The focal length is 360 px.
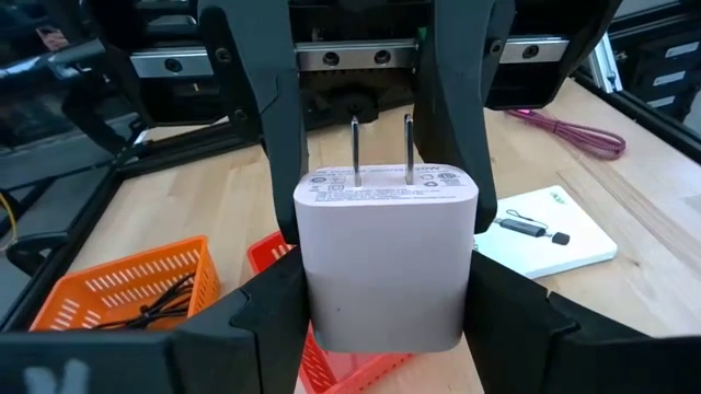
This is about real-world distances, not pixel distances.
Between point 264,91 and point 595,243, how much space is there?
0.298 metres

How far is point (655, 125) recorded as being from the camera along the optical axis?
1.296ft

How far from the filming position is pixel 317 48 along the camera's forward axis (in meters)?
0.133

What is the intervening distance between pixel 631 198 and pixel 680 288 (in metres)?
0.099

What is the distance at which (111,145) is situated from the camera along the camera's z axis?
243.7 cm

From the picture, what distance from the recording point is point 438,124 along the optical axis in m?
0.104

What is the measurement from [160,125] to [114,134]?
281.3 cm

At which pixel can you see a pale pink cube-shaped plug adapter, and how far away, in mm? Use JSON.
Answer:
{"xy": [386, 252], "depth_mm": 80}

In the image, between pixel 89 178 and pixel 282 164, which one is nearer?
pixel 282 164

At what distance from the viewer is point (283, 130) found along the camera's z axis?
9.9 cm

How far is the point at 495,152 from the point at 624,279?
0.197 m

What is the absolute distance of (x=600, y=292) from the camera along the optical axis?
272 mm

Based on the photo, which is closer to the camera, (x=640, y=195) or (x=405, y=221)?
(x=405, y=221)

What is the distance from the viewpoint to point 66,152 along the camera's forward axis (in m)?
2.935

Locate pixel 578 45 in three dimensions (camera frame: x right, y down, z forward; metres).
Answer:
(0.089, -0.062, 0.139)

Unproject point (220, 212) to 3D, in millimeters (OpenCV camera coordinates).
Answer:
(-174, 16, 462)

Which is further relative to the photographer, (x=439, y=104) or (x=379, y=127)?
(x=379, y=127)

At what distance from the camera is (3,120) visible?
9.687 feet
